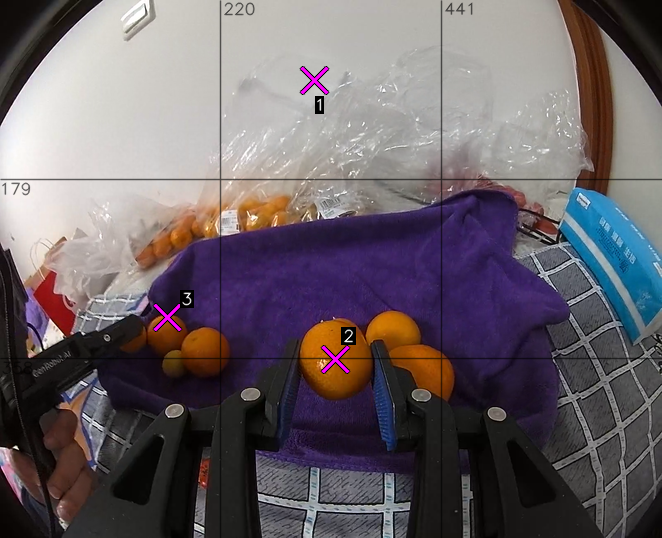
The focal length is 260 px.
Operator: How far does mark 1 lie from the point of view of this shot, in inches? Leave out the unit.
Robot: 11.2
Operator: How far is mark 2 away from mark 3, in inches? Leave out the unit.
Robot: 7.2
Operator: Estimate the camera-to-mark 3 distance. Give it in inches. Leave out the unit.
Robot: 7.7
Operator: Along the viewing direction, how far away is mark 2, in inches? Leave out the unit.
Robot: 3.8
